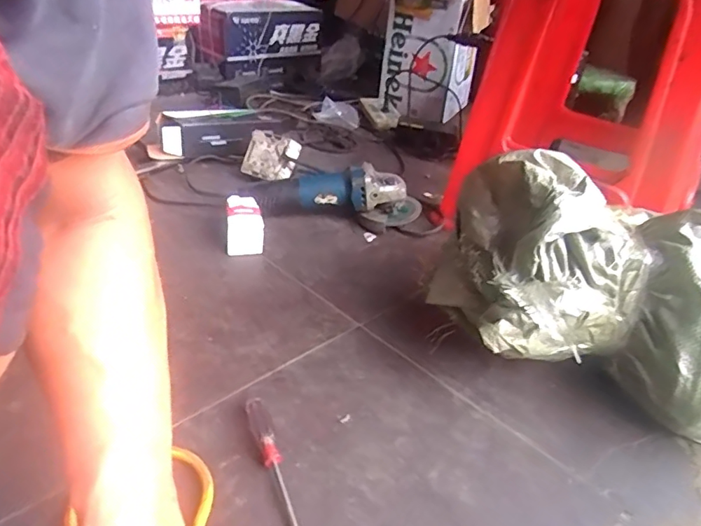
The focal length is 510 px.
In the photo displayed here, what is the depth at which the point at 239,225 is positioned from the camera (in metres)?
0.747

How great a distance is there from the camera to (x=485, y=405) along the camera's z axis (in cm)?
53.4

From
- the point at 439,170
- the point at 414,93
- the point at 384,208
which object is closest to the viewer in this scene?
the point at 384,208

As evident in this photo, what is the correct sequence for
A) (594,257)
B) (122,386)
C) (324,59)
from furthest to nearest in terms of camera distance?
1. (324,59)
2. (594,257)
3. (122,386)

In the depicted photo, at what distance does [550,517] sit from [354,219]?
0.550m

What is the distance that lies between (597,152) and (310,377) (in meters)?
0.808

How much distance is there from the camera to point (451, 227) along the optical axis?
90.1 centimetres

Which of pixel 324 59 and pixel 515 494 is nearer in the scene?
pixel 515 494

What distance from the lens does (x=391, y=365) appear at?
1.884ft

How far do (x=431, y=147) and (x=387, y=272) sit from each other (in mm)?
583

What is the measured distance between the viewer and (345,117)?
1343 millimetres

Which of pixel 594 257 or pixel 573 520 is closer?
pixel 573 520

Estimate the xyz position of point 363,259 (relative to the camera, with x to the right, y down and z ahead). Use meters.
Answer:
(0.020, -0.005, 0.775)

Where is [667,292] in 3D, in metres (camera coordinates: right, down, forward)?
(0.308, 0.029, 0.484)

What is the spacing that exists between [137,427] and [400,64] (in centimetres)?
140.5

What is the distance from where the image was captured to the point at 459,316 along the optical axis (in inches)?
23.46

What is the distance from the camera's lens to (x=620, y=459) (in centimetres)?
48.3

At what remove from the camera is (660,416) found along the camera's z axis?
0.496m

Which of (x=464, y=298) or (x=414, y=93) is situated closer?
(x=464, y=298)

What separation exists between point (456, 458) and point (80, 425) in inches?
12.94

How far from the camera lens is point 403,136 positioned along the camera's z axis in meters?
1.280

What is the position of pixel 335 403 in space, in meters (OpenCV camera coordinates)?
(-0.015, 0.143, 0.519)

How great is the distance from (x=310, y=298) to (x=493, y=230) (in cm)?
26.1
